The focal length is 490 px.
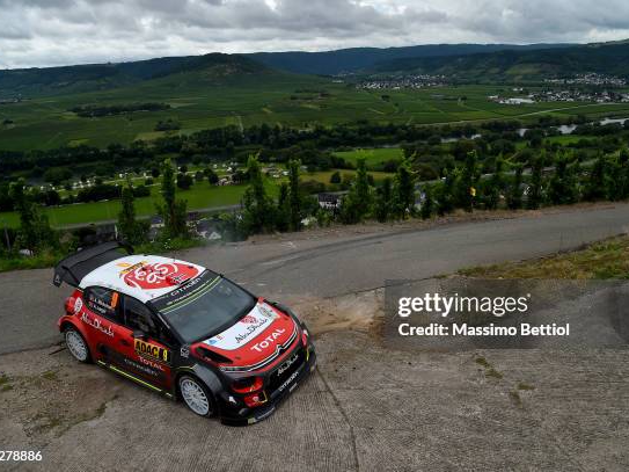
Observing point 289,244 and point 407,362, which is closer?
point 407,362

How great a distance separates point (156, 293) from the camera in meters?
7.78

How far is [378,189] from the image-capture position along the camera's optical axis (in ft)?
66.9

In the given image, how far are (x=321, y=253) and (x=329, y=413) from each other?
24.9 ft

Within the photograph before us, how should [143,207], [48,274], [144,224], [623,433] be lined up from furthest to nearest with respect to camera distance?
[143,207] → [144,224] → [48,274] → [623,433]

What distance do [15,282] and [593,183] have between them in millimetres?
21449

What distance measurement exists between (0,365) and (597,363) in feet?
33.3

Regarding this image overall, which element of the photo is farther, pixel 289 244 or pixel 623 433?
pixel 289 244

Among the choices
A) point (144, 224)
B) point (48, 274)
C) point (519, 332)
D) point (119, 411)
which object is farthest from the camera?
point (144, 224)

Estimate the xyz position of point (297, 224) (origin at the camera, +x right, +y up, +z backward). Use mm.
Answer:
(-676, 450, -19120)

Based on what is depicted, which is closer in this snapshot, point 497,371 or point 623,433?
point 623,433

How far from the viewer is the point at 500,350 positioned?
27.0ft

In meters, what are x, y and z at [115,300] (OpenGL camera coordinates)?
(-3.24, -1.06, -8.03)

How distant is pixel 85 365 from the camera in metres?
8.73

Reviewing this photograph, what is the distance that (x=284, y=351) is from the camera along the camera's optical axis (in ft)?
23.9

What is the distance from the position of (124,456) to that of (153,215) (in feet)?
150

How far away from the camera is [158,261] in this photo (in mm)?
8936

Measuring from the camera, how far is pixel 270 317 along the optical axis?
7967mm

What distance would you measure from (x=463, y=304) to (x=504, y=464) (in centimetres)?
455

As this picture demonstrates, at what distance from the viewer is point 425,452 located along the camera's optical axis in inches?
235

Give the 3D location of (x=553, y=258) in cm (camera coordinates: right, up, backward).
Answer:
(614, -57, -1255)

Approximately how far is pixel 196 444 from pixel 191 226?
15628mm

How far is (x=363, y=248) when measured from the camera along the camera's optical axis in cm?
1448
